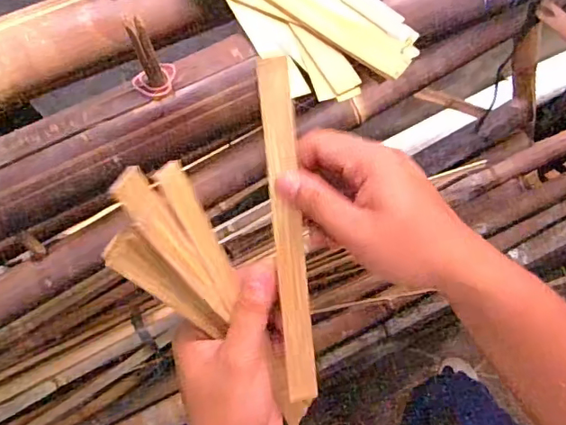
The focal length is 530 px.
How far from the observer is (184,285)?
0.325 metres

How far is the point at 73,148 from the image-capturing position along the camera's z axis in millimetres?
400

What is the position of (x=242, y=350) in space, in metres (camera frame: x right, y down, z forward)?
(-0.025, 0.087, 0.341)

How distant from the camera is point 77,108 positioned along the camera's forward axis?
0.410m

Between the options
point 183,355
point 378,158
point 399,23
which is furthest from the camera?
point 399,23

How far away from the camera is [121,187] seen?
0.918 feet

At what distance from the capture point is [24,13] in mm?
469

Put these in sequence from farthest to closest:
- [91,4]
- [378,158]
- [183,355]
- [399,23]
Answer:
[91,4] → [399,23] → [183,355] → [378,158]

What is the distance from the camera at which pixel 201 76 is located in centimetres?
41.4

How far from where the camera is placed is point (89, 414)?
1.111m

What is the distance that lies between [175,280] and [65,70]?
25.3cm

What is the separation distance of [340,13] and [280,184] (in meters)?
0.161

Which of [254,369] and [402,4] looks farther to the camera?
[402,4]

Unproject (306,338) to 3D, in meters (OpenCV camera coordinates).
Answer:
(0.017, 0.086, 0.365)

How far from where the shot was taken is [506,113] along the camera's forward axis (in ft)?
4.018

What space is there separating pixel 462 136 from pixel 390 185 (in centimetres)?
98.7

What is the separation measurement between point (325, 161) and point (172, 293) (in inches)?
4.84

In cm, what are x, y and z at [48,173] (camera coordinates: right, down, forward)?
(-16.9, -2.9, 39.9)

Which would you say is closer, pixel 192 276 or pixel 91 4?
pixel 192 276

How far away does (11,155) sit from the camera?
1.338 feet

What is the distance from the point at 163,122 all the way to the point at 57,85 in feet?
0.420

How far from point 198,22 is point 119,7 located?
0.067m

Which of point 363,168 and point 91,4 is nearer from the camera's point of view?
point 363,168
